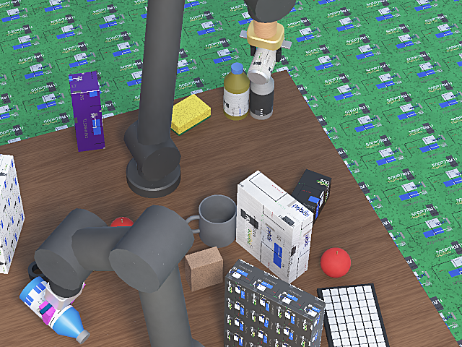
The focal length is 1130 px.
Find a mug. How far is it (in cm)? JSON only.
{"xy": [216, 220], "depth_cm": 268.6}
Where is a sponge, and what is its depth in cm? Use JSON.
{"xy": [189, 114], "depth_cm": 287.9}
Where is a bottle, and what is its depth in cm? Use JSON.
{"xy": [60, 319], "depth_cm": 237.7}
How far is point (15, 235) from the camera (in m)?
2.614
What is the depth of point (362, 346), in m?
2.442
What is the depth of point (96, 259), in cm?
208.9
